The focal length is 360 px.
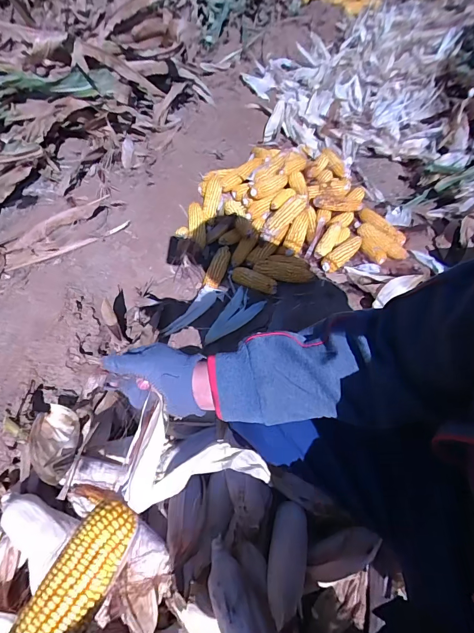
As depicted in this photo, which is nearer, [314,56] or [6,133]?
[6,133]

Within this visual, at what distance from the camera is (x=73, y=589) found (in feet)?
0.98

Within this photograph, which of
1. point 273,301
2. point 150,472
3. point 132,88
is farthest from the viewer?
point 132,88

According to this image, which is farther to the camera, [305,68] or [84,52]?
[305,68]

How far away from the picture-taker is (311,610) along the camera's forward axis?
60.3 centimetres

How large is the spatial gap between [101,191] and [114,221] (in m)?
0.20

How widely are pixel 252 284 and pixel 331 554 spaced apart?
675 millimetres

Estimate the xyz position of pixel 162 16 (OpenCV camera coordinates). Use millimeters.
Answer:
(-422, -1690, 2050)

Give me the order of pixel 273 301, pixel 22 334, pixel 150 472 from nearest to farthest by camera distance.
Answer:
pixel 150 472, pixel 22 334, pixel 273 301

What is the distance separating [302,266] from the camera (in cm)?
107.7

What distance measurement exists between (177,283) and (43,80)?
93.1 centimetres

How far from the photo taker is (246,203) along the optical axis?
4.022 ft

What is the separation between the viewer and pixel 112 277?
97.7 centimetres

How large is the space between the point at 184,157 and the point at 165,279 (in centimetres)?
59.0

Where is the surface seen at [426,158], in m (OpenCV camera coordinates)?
(0.782, -0.648, 1.498)

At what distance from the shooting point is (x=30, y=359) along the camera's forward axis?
2.597 ft

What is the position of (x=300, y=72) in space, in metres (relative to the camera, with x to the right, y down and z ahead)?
(0.339, -1.297, 1.939)

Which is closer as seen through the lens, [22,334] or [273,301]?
[22,334]

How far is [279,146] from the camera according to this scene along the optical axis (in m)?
1.56

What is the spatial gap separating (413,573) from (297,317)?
69.8 cm

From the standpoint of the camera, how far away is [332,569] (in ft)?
1.94

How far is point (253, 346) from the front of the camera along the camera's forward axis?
400 millimetres

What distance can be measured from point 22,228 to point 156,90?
0.93m
